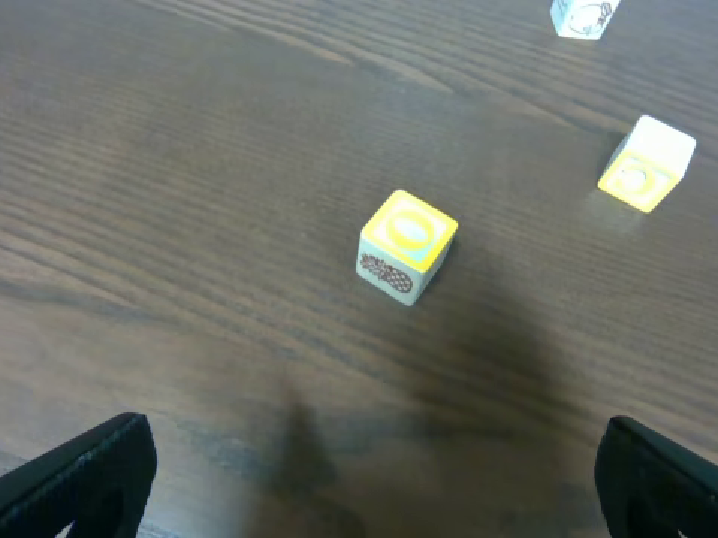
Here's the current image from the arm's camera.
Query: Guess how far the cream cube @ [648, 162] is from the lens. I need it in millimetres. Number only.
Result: 227
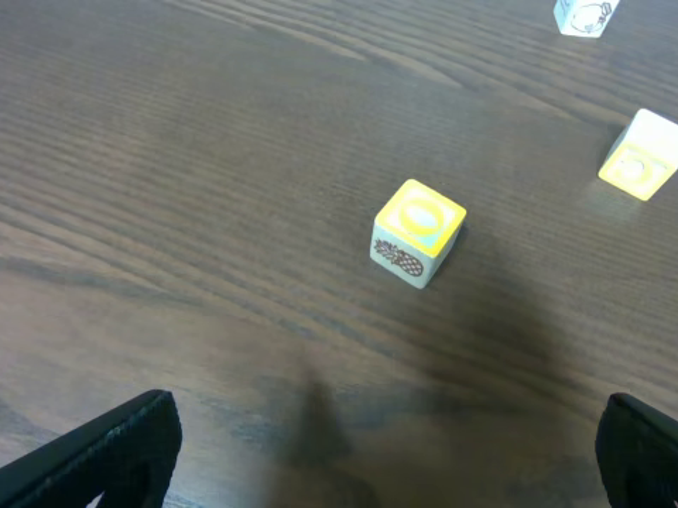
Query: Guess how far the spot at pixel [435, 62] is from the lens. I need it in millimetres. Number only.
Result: 288
